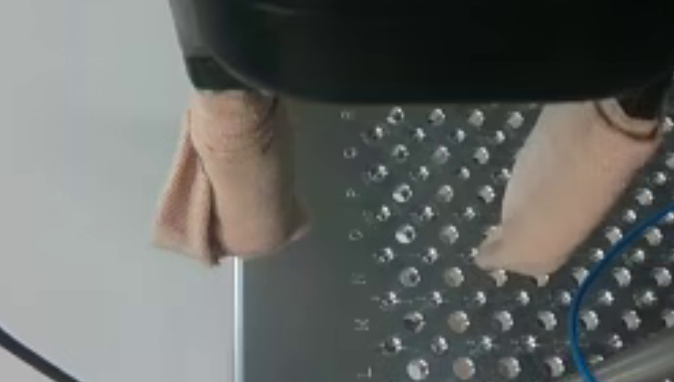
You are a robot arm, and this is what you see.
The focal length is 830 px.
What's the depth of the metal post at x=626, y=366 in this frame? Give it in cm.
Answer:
It's roughly 23.9 cm from the lens.
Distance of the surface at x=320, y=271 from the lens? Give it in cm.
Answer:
Approximately 35.5 cm.
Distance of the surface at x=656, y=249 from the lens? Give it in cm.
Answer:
The depth is 38.6 cm.
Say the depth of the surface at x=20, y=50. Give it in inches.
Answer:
14.7 in from the camera.
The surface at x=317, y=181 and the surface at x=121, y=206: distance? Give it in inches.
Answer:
Just about 3.3 in.
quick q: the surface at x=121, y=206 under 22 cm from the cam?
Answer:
no
